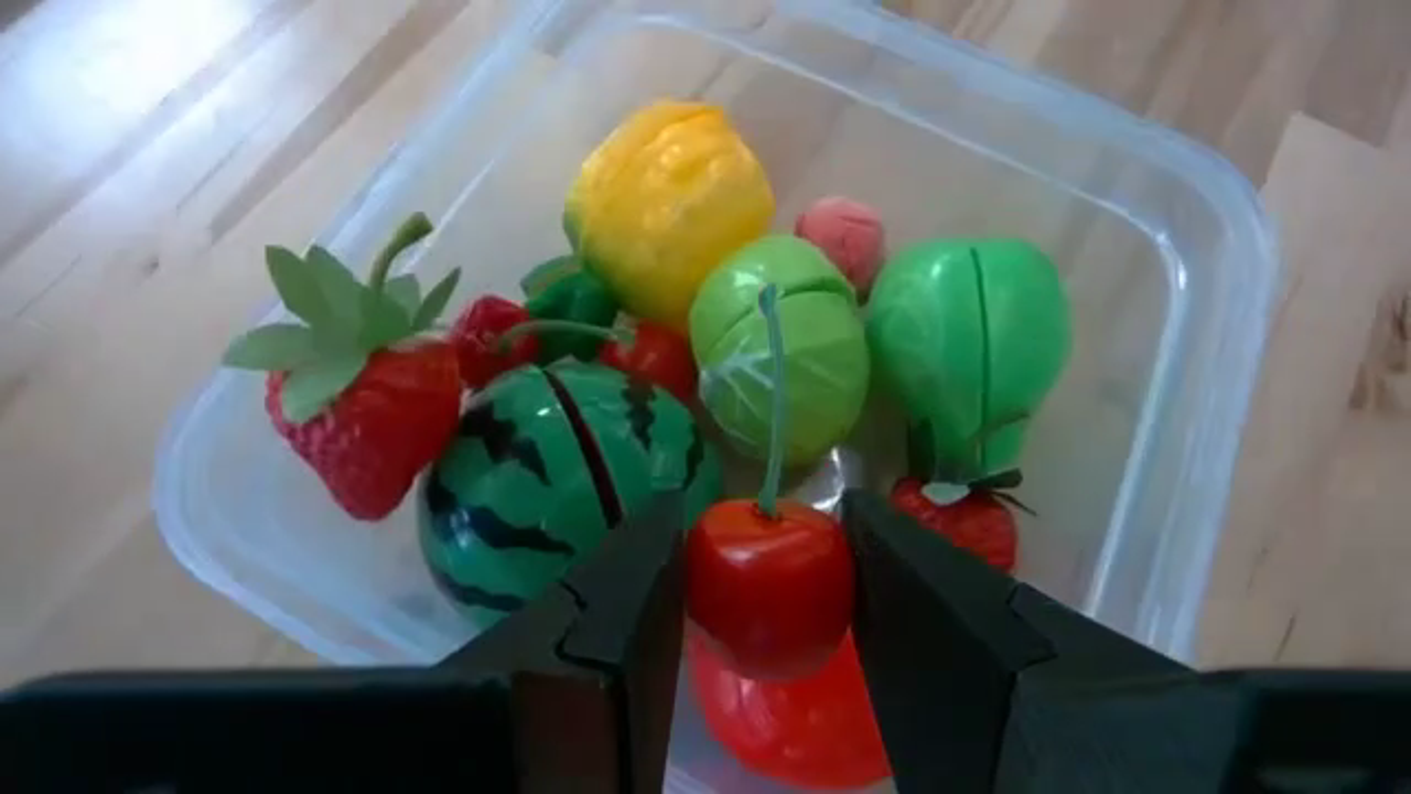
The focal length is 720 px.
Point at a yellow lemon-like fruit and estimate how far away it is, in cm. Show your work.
Pixel: (669, 206)
Endpoints: (602, 278), (740, 139)
Size in pixels = √((740 - 602)² + (278 - 139)²) = 196 px
Physical size ≈ 4.8 cm
Depth = focal length · physical size / size in pixels = 720 · 4.8 / 196 = 17.6 cm
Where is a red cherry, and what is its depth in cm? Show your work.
Pixel: (766, 563)
Endpoints: (770, 517), (770, 678)
Size in pixels = 678 - 517 = 161 px
Physical size ≈ 2.2 cm
Depth = focal length · physical size / size in pixels = 720 · 2.2 / 161 = 9.8 cm
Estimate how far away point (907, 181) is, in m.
0.232
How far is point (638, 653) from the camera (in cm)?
6.5
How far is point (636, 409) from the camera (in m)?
0.136
